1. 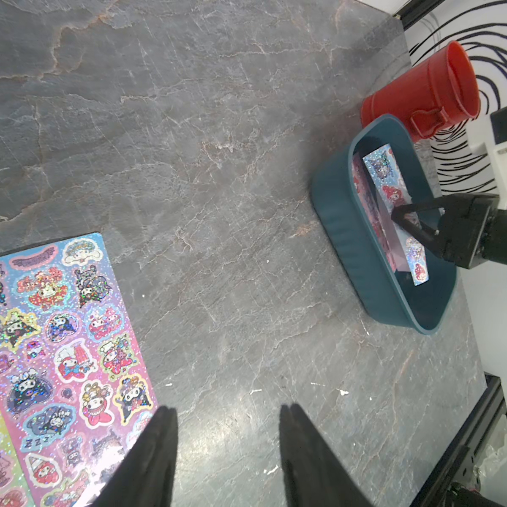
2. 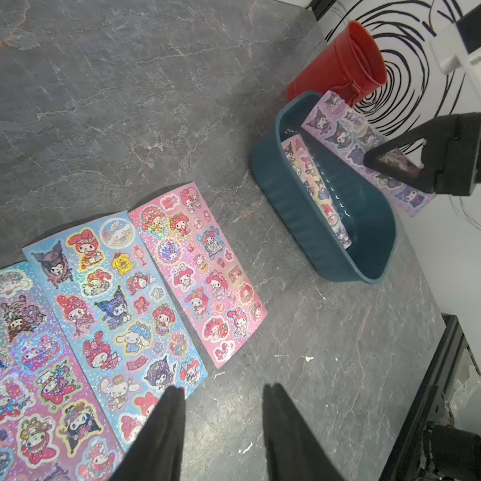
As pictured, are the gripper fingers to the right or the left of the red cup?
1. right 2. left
2. left
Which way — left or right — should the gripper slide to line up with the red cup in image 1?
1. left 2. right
2. right
